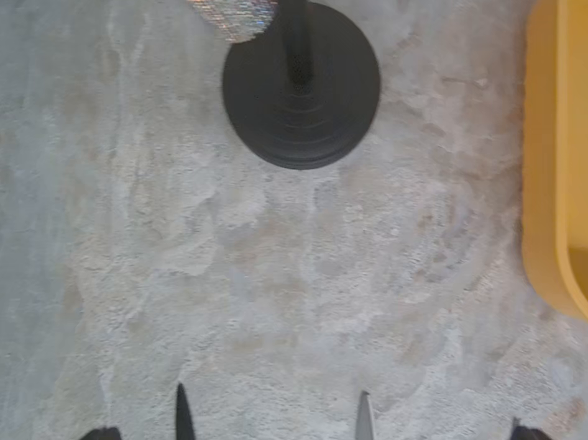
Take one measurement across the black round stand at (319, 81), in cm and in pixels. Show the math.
Real size ~ 10.4 cm
Opposite edges: (237, 133), (372, 49)
Size in the image = sqrt((372 - 237)**2 + (133 - 49)**2) = 159 px
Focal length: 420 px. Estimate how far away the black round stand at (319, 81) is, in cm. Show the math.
Depth = focal length * real size / size in the image = 420 * 10.4 / 159 = 27.5 cm
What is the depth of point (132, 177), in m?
0.284
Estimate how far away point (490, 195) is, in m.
0.284
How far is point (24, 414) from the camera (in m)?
0.263
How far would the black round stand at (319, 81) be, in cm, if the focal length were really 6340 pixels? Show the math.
Depth = focal length * real size / size in the image = 6340 * 10.4 / 159 = 414.7 cm
